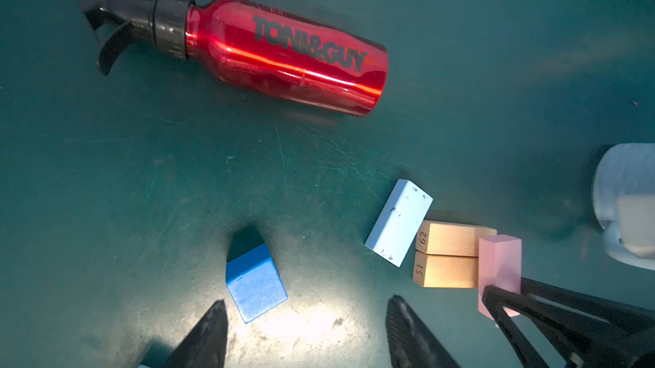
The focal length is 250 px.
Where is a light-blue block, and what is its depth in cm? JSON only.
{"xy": [256, 288], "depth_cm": 15.8}
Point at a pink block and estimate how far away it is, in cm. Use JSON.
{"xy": [499, 248], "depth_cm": 20.6}
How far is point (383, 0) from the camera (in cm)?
20.8
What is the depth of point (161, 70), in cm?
16.4
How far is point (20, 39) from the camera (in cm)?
14.4
